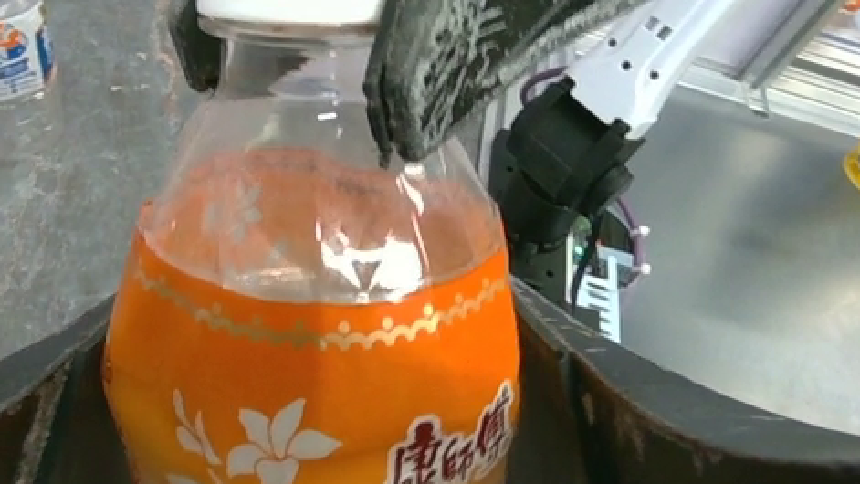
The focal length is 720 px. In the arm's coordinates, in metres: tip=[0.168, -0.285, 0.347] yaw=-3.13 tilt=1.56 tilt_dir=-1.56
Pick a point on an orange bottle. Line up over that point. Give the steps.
Orange bottle: at (314, 393)
Where the gripper would land: (324, 289)
Gap right in the image ≈ -0.008 m
Gap up in the image ≈ -0.044 m
Image right, in the arm's axes = (cos(yaw), sin(yaw)) = (cos(-3.13), sin(-3.13)) = (-1.000, -0.012)
Image up, in the arm's axes = (-sin(yaw), cos(yaw)) = (0.012, -1.000)
Move = gap right × image right + gap up × image up = -0.008 × (-1.000, -0.012) + (-0.044) × (0.012, -1.000) = (0.007, 0.044) m
Goal = tip + move = (0.168, -0.285) + (0.007, 0.044) = (0.175, -0.241) m
Distance to move = √(0.007² + 0.044²) = 0.045 m
Lined up before moving (within 0.02 m)? 0.045 ≥ 0.02, so no
